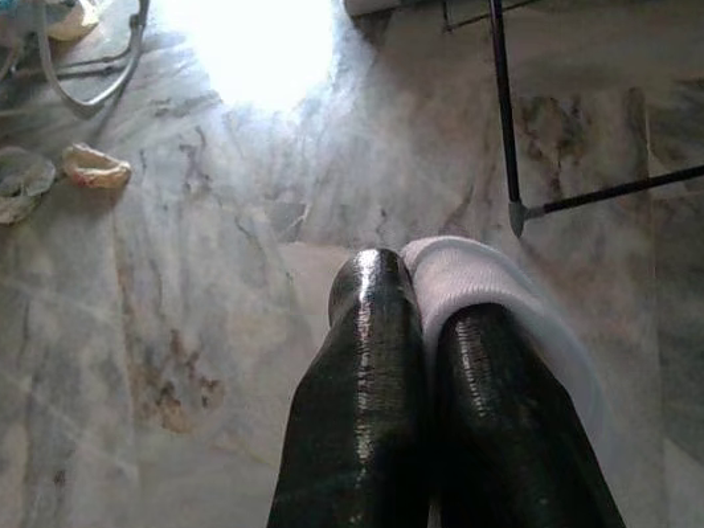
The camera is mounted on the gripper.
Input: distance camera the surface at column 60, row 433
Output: around 0.829 m
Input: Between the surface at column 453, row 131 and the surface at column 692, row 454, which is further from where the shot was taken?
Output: the surface at column 453, row 131
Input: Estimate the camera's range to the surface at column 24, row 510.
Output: around 0.777 m
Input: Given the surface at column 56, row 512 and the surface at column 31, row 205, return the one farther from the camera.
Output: the surface at column 31, row 205
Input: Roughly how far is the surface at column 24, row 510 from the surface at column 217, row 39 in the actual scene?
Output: around 1.108 m
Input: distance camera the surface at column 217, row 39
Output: around 1.384 m
